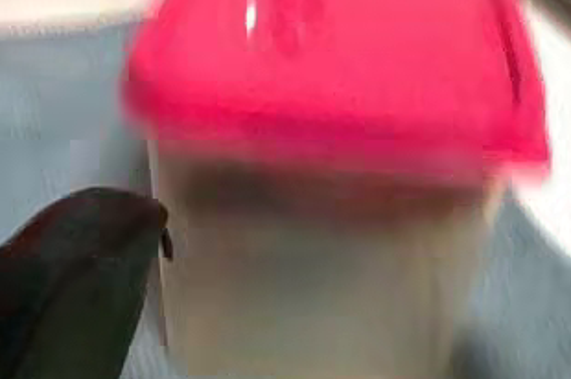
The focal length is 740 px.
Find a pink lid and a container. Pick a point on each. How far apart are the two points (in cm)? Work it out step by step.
Pink lid: at (341, 35), depth: about 12.2 cm
Container: at (332, 87), depth: about 10.8 cm
Gap in the image plane: about 1.0 cm
Depth gap = 12.2 - 10.8 = 1.4 cm
Distance = sqrt(gap in the image plane^2 + depth gap^2) = sqrt(1.0^2 + 1.4^2) = 1.7 cm
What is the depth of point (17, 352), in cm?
6.3
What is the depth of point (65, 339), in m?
0.071
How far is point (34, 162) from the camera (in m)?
0.187
